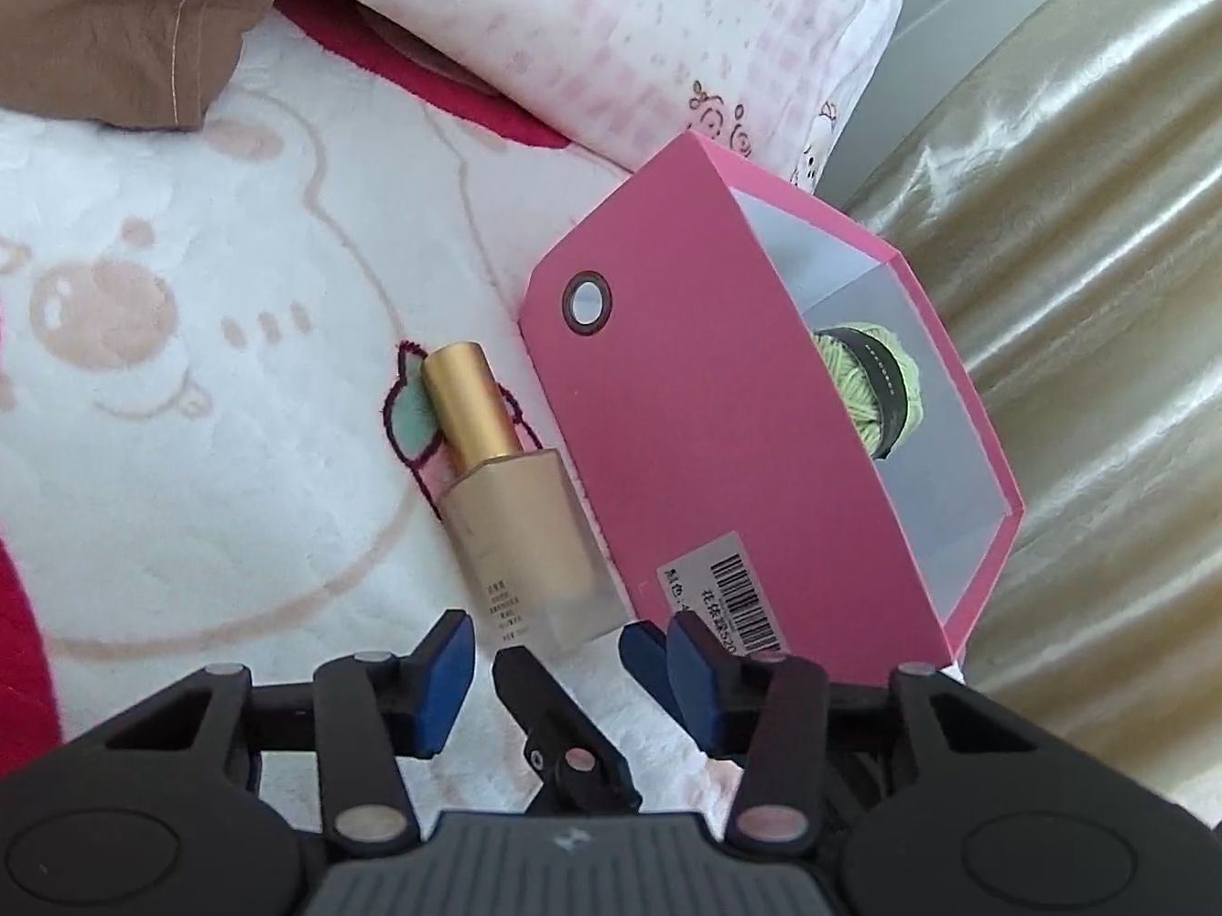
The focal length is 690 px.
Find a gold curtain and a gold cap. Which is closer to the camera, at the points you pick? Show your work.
Gold curtain: pixel (1130, 315), depth ≈ 58.4 cm
Gold cap: pixel (471, 403), depth ≈ 22.7 cm
Comparison: 22.7 < 58.4
Closer to the camera: gold cap
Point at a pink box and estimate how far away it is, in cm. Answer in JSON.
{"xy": [699, 470], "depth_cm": 23.2}
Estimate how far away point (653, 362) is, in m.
0.242
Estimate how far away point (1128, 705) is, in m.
0.576
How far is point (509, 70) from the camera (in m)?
0.307
